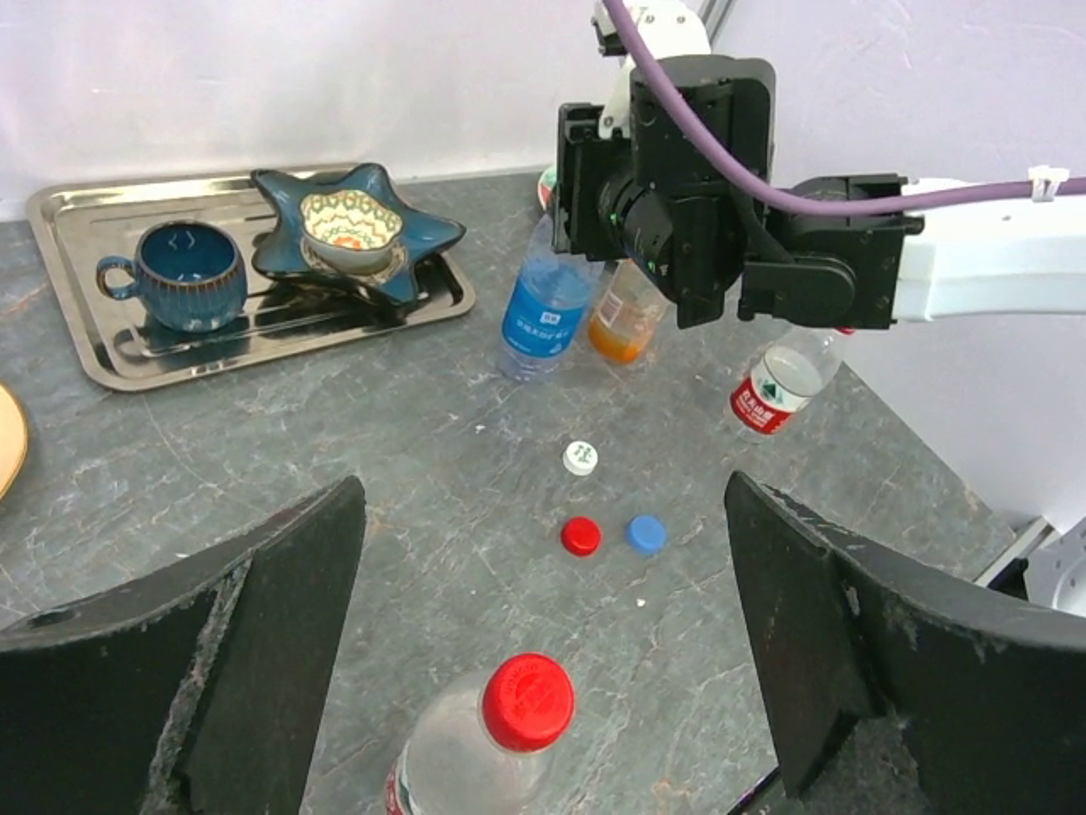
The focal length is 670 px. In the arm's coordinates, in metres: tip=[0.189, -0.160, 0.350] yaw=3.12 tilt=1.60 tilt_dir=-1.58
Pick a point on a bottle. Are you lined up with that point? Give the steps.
Bottle: pixel (477, 756)
Where the gripper would land if lowered vertically: (412, 743)
Offset right in the picture ~ 0.021 m
Offset up in the picture ~ -0.015 m
Picture right, in the arm's axes = (cos(yaw), sin(yaw)) = (cos(3.12), sin(3.12)) = (-1.000, 0.022)
Picture up, in the arm's axes = (-sin(yaw), cos(yaw)) = (-0.022, -1.000)
Move = offset right * picture right + offset up * picture up = 0.021 * (-1.000, 0.022) + (-0.015) * (-0.022, -1.000) = (-0.021, 0.015) m
New position = tip + move = (0.189, -0.160) + (-0.021, 0.015) = (0.168, -0.145) m
Distance to move = sqrt((-0.021)**2 + 0.015**2) = 0.026 m
Lined up (within 0.02 m)? 0.026 >= 0.02, so no
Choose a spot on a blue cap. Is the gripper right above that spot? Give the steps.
Blue cap: pixel (647, 533)
Where the gripper would land if lowered vertically: (412, 743)
Offset right in the picture ~ 0.188 m
Offset up in the picture ~ 0.214 m
Picture right, in the arm's axes = (cos(yaw), sin(yaw)) = (cos(3.12), sin(3.12)) = (-1.000, 0.022)
Picture up, in the arm's axes = (-sin(yaw), cos(yaw)) = (-0.022, -1.000)
Move = offset right * picture right + offset up * picture up = 0.188 * (-1.000, 0.022) + 0.214 * (-0.022, -1.000) = (-0.193, -0.210) m
New position = tip + move = (0.189, -0.160) + (-0.193, -0.210) = (-0.004, -0.370) m
Distance to move = sqrt((-0.193)**2 + (-0.210)**2) = 0.285 m
Lined up (within 0.02 m)? 0.285 >= 0.02, so no
